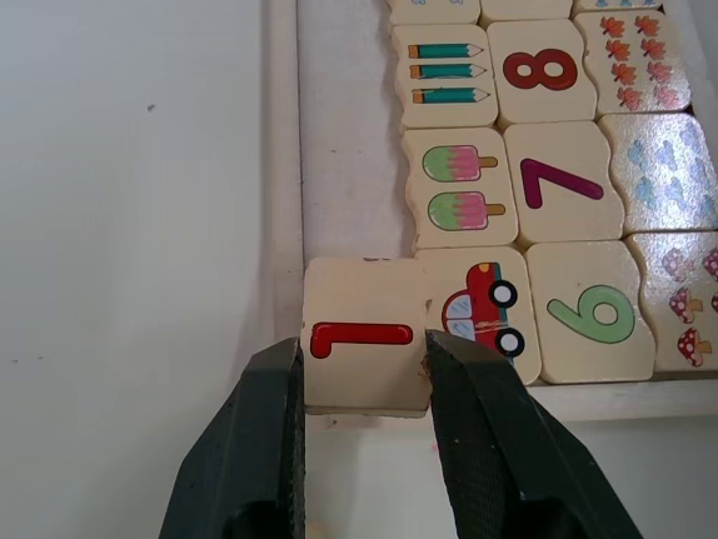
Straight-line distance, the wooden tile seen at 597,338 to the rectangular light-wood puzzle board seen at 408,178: 2.4 inches.
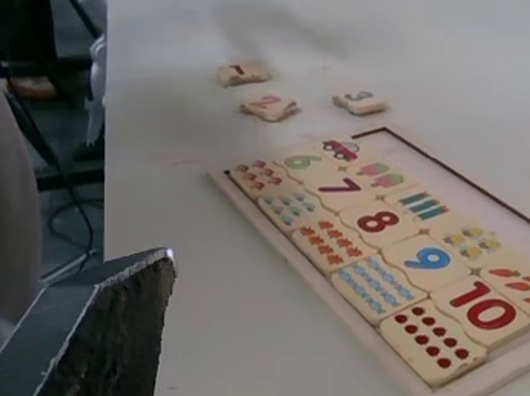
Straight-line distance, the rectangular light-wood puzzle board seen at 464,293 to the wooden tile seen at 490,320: 0.7 inches.
